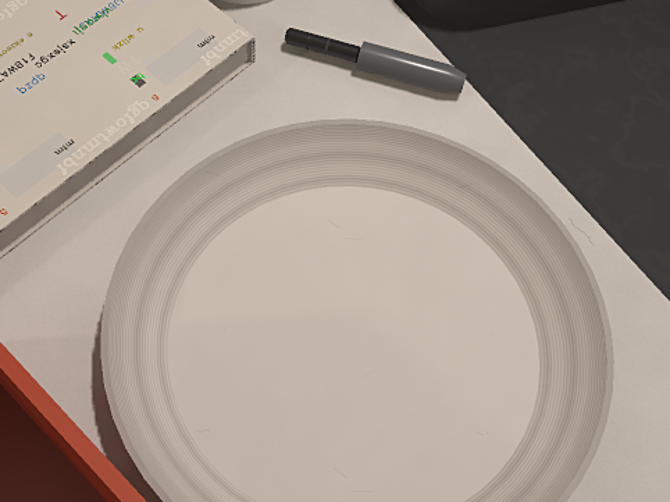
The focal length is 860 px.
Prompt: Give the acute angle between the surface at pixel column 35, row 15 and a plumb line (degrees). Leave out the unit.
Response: 90

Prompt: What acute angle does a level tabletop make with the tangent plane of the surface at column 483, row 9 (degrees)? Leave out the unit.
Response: 90

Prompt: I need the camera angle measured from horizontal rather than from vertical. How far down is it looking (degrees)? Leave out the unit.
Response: 60

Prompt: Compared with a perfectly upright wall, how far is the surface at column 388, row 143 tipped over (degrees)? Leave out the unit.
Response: 50

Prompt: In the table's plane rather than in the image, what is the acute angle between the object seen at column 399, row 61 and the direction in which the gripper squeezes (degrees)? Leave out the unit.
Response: 17

